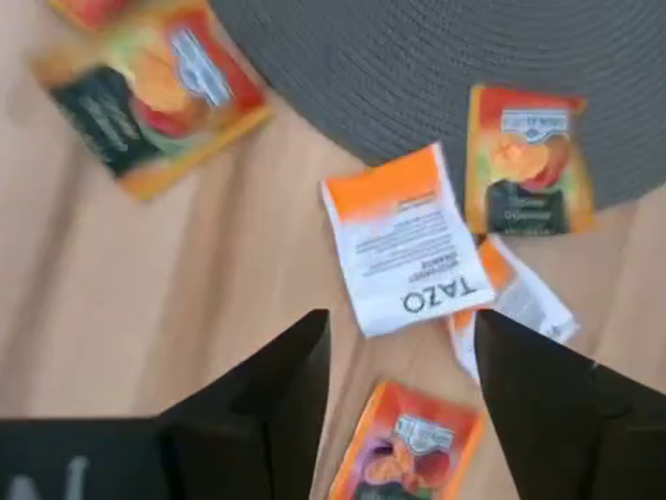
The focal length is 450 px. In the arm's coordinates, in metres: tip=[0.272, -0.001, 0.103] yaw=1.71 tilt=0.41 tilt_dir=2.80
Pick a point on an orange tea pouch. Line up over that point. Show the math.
Orange tea pouch: at (418, 432)
Spot straight below the gripper: (340, 296)
Offset right in the picture ≈ 0.040 m
Offset up in the picture ≈ -0.072 m
Picture right, in the arm's axes = (cos(yaw), sin(yaw)) = (cos(1.71), sin(1.71)) = (-0.139, 0.990)
Picture up, in the arm's axes = (-sin(yaw), cos(yaw)) = (-0.990, -0.139)
Move = offset right × picture right + offset up × picture up = 0.040 × (-0.139, 0.990) + (-0.072) × (-0.990, -0.139) = (0.066, 0.050) m
New position = tip + move = (0.272, -0.001) + (0.066, 0.050) = (0.338, 0.049) m
Length of the move = √(0.066² + 0.050²) = 0.083 m
Lined up before moving (within 0.02 m)? 0.083 ≥ 0.02, so no
